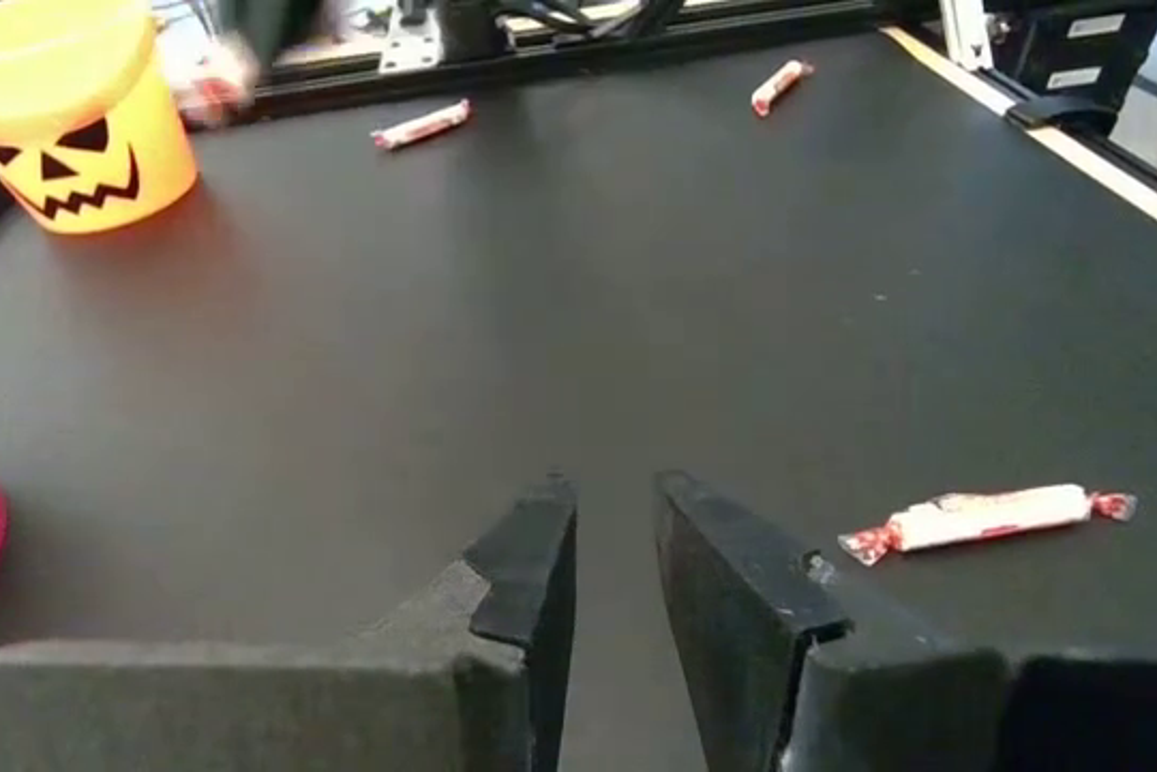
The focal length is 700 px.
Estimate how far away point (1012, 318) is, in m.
0.314
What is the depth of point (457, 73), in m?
0.581
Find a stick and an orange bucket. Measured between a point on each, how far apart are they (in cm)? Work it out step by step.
Stick: pixel (986, 515), depth ~ 23.2 cm
Orange bucket: pixel (50, 112), depth ~ 40.5 cm
Gap in the image plane ~ 48.9 cm
Depth gap = 40.5 - 23.2 = 17.3 cm
Distance = sqrt(gap in the image plane**2 + depth gap**2) = sqrt(48.9**2 + 17.3**2) = 51.9 cm
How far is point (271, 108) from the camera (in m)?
0.588
